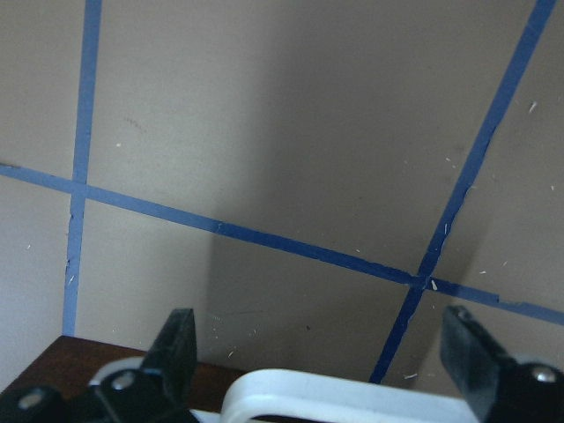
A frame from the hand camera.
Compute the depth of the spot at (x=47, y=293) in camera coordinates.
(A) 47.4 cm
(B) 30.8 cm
B
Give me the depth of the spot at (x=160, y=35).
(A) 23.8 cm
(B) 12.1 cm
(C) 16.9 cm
A
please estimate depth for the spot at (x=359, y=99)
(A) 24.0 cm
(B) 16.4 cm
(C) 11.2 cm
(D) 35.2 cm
A
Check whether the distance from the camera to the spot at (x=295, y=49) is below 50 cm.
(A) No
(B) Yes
B
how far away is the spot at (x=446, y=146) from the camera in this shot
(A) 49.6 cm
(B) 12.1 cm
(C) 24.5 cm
C
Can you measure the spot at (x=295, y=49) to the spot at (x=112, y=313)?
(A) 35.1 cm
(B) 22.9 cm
B
